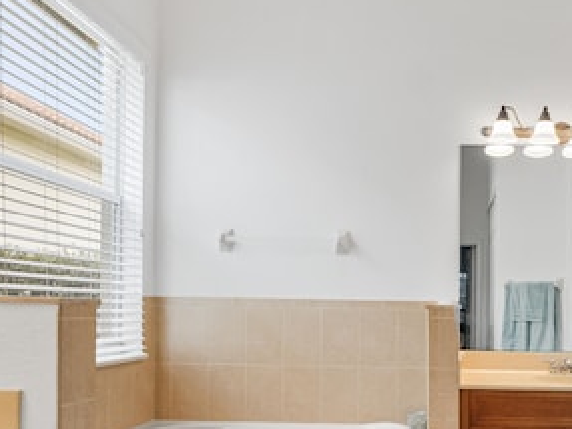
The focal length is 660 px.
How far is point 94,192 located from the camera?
120 inches

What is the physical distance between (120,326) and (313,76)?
4.92 feet

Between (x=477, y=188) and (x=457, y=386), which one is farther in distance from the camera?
(x=477, y=188)

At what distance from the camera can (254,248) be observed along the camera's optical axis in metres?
3.36

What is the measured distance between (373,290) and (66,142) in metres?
1.45

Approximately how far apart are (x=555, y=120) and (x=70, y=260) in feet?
7.44

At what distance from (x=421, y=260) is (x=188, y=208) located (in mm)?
1186

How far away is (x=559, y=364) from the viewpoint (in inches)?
115

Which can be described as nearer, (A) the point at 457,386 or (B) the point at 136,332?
(A) the point at 457,386

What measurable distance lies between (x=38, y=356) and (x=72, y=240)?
1.37 metres

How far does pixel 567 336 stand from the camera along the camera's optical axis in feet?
9.76

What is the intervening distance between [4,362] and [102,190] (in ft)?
5.25

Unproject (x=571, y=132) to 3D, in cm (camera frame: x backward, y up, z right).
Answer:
(-309, 41, 139)

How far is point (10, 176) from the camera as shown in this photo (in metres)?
2.56

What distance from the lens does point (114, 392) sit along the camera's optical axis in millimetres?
2973

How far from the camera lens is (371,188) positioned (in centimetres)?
328

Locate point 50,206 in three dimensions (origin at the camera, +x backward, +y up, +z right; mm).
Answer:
(-2765, 15, -863)

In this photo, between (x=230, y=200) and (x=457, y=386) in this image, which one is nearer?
(x=457, y=386)

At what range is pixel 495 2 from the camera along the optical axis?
326cm

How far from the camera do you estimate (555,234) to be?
3078 millimetres

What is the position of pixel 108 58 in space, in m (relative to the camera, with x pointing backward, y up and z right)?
(-3.26, 0.67, -0.75)
